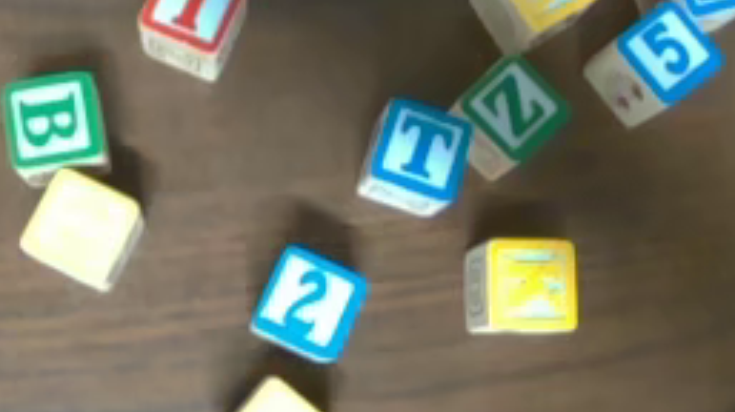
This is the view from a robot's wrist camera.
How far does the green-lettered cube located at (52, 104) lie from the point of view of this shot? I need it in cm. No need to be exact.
31
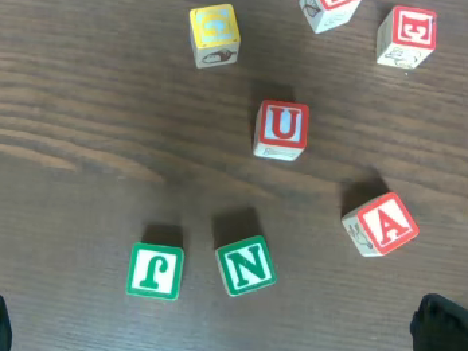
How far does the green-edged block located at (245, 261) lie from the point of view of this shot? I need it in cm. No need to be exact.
26
